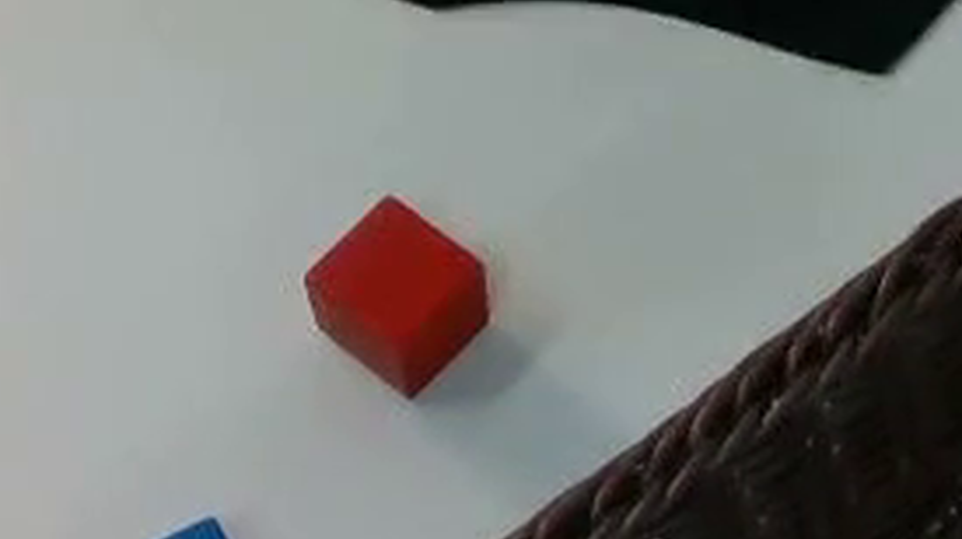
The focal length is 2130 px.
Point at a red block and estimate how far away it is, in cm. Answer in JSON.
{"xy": [400, 295], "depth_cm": 48.2}
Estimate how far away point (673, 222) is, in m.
0.526
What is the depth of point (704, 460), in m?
0.416
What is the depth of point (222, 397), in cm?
49.9
